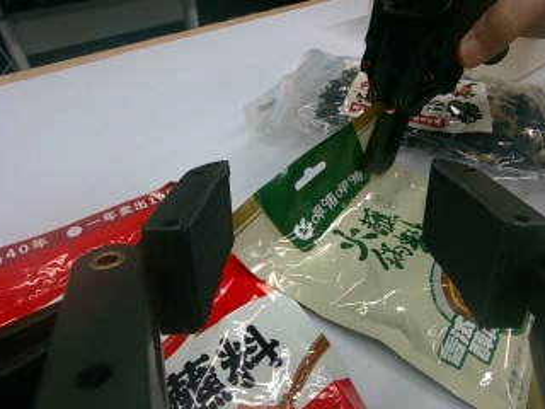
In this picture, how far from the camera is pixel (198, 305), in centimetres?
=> 8.3 centimetres
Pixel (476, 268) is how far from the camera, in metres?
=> 0.083 metres
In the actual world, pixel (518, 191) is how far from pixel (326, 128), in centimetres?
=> 15.1 centimetres
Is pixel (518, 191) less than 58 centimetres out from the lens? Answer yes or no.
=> yes
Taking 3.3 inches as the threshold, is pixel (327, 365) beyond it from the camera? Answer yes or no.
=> yes
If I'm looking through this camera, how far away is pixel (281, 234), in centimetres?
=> 22.5 centimetres
